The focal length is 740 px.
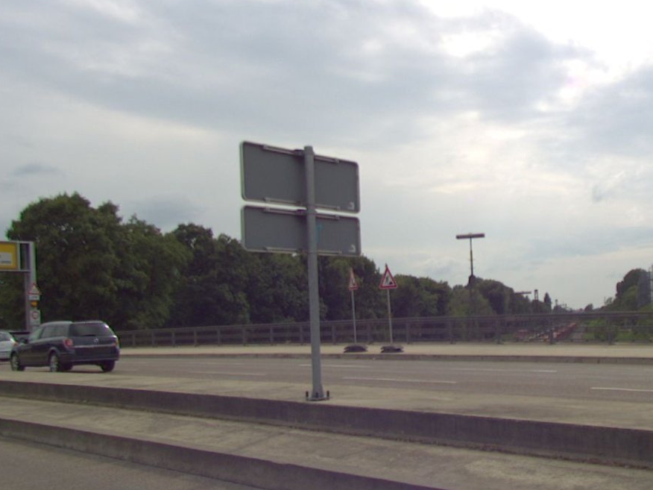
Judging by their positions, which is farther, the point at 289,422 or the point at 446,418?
the point at 289,422

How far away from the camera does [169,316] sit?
76.7 metres

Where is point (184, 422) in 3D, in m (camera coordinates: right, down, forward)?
(-1.79, 2.21, 9.61)

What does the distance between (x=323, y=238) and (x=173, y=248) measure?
200 feet

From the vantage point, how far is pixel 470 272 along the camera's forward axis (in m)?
41.0

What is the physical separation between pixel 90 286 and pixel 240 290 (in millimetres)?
18230

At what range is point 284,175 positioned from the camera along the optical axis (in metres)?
9.05

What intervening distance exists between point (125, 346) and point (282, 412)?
13.1 m

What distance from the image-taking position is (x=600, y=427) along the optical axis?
583 cm

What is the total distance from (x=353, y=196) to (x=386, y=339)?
21570 millimetres

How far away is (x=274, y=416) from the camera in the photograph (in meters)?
8.96

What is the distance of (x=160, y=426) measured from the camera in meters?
9.40

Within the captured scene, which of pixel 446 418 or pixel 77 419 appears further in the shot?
pixel 77 419

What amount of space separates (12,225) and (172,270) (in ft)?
49.5

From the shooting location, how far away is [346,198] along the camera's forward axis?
967 centimetres

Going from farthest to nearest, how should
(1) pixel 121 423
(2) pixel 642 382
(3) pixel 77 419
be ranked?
(2) pixel 642 382 > (3) pixel 77 419 > (1) pixel 121 423

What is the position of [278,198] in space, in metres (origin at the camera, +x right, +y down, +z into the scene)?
(-0.54, -0.52, 8.95)

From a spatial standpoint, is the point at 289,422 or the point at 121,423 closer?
the point at 289,422

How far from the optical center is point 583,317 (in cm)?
2417

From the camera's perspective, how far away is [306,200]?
904 centimetres

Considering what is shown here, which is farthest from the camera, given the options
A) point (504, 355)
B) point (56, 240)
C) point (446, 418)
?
point (56, 240)

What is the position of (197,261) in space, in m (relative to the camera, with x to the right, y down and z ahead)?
(-12.46, 1.66, 75.20)

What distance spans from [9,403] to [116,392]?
3.03 m
